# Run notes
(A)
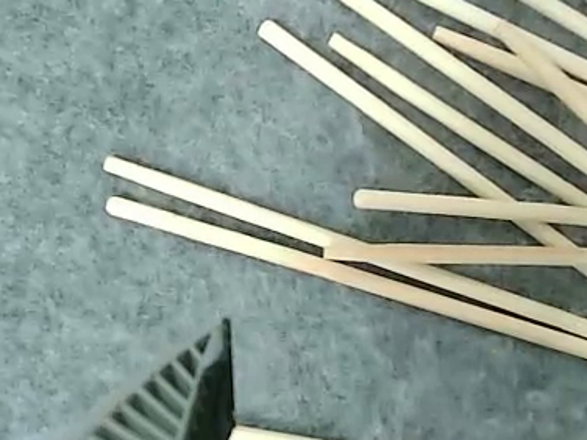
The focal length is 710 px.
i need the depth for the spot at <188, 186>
0.194 m
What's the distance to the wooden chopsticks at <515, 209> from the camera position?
0.197 m
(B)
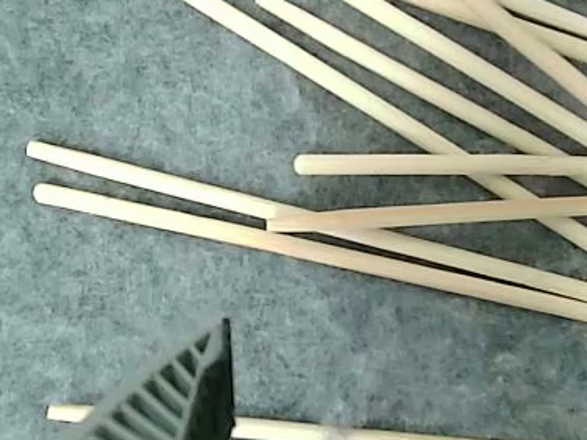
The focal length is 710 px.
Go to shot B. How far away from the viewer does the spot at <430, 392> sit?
0.193 m
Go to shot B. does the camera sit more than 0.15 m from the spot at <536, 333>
yes
